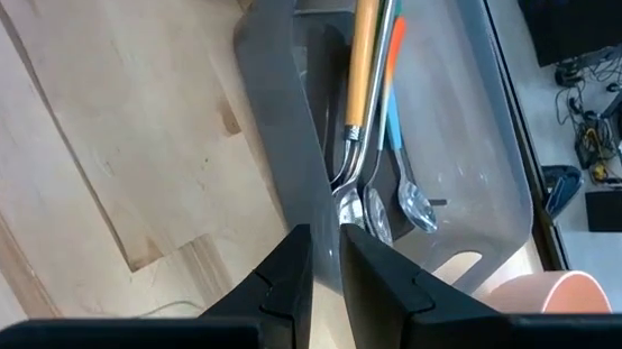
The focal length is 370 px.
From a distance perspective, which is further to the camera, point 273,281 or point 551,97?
point 551,97

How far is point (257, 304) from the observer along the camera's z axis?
0.061 meters

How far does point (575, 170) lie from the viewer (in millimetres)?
401

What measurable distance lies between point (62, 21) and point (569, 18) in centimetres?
273.7

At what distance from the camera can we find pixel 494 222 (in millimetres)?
262

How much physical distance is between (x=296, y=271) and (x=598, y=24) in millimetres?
2739

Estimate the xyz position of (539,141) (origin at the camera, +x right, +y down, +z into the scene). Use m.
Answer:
(1.402, -0.200, 2.285)

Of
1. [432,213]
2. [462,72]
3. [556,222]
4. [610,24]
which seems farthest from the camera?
[610,24]

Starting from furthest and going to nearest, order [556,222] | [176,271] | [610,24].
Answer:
[610,24]
[556,222]
[176,271]

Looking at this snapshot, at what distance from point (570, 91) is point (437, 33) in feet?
9.423

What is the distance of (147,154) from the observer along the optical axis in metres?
0.188

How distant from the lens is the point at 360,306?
0.085m

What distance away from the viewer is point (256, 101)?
0.216m

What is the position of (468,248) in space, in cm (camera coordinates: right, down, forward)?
(10.3, 4.9, 24.1)

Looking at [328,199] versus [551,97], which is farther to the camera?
[551,97]

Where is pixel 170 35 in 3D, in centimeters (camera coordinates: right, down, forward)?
(-7.8, -7.7, 20.1)

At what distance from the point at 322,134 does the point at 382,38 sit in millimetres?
74

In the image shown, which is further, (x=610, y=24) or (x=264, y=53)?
(x=610, y=24)

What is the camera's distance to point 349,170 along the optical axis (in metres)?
0.234

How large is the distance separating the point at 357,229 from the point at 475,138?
28.6 centimetres

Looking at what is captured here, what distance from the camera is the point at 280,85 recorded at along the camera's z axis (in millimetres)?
190

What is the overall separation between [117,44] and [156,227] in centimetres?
9.6

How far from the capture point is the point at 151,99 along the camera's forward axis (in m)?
0.192
